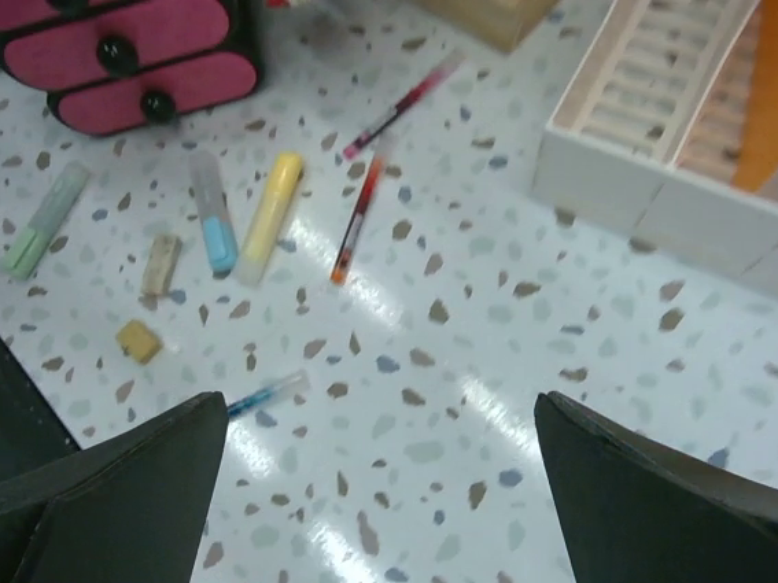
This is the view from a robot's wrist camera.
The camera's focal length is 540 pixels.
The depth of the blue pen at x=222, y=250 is 44.4 centimetres.
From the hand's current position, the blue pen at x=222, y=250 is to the left.
